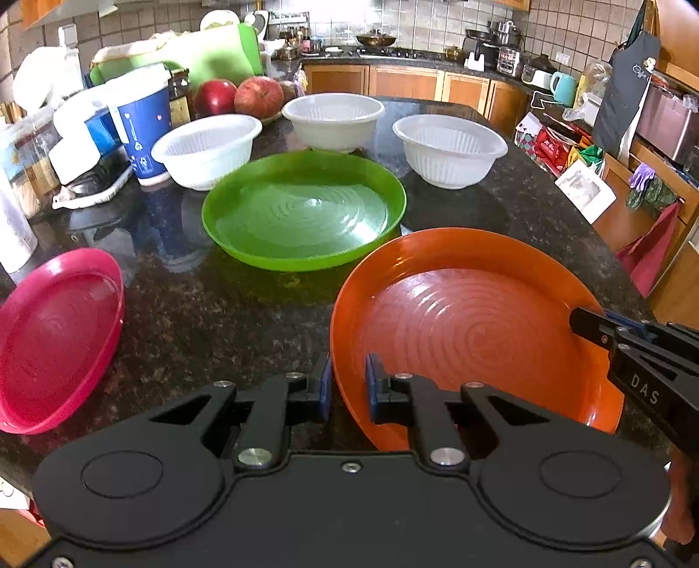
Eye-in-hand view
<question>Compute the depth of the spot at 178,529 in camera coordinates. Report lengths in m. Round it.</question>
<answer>0.04 m</answer>
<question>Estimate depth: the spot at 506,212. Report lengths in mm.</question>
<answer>316 mm</answer>
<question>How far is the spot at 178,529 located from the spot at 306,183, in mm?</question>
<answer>330 mm</answer>
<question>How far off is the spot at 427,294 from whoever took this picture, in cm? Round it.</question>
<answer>21 cm</answer>
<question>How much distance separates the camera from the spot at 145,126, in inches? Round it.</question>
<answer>11 in</answer>
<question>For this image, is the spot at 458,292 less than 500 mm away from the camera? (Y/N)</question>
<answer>Y</answer>
